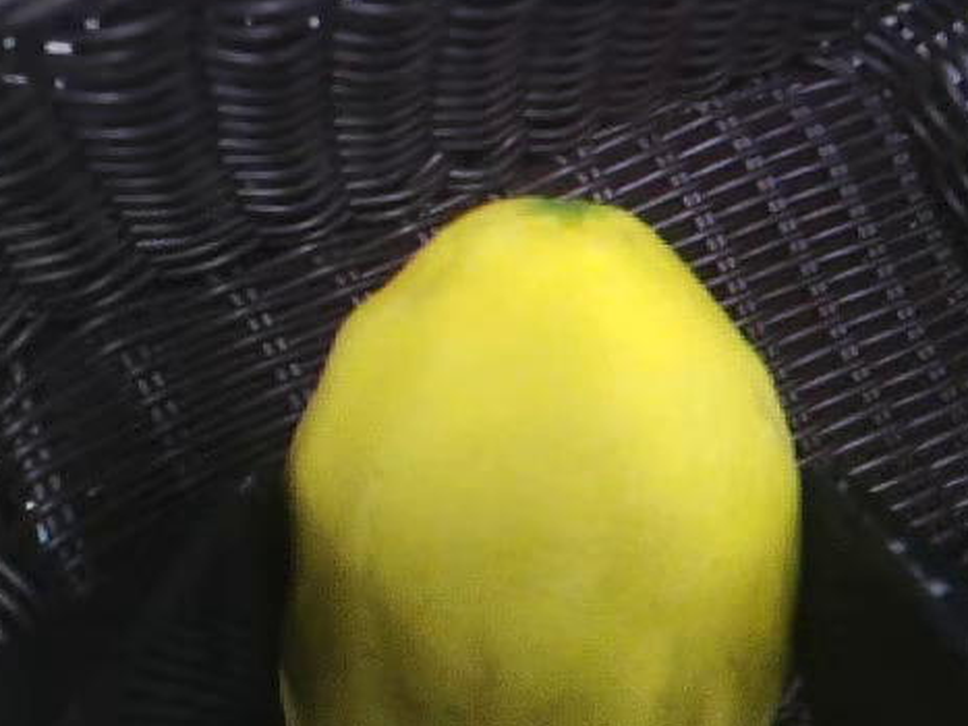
Input: Tell me the horizontal and vertical moves to align the end effector with the basket seen at (x=859, y=46). Report lengths in centimeters.
Output: right by 8.2 centimeters; up by 3.7 centimeters
Input: How far in front of the end effector tip, along its axis, is the basket seen at (x=859, y=46)? Report lengths in centimeters.
Output: 16.0 centimeters
Input: Estimate how far the lemon seen at (x=620, y=648) sits to the left or right of the gripper tips. Report lengths in centimeters.
Output: right by 0.7 centimeters
